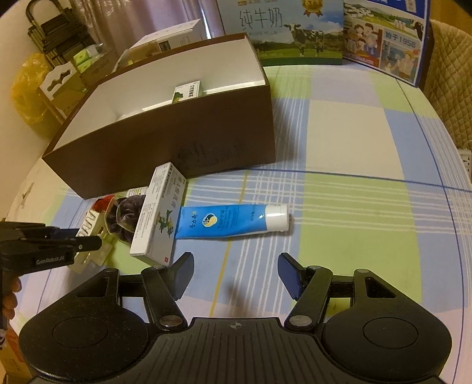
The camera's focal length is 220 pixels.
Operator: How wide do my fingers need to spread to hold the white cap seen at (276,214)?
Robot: 0.9 in
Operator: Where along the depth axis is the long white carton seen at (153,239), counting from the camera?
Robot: 8.8 in
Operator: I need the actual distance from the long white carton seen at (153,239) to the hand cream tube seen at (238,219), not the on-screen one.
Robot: 3.7 in
